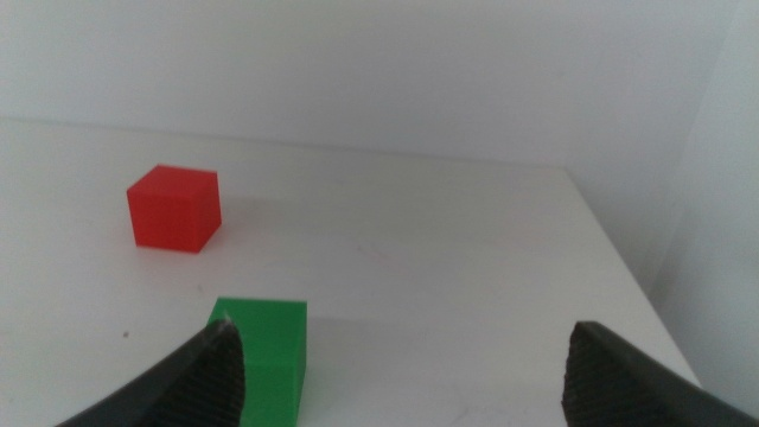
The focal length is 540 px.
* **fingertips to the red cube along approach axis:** 285 millimeters
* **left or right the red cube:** left
